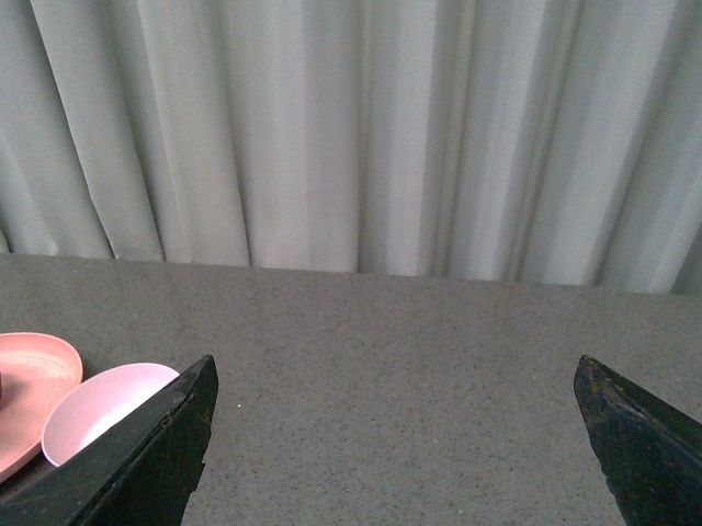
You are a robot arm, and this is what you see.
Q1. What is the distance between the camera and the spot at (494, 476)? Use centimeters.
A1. around 39.3 centimeters

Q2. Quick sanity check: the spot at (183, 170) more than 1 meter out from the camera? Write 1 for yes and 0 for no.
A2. 0

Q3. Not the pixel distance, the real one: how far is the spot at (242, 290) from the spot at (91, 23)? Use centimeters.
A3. around 38.7 centimeters

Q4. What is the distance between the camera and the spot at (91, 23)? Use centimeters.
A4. around 52.7 centimeters

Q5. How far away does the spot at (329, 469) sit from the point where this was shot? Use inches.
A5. around 15.7 inches

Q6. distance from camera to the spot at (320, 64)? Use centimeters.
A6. around 53.5 centimeters

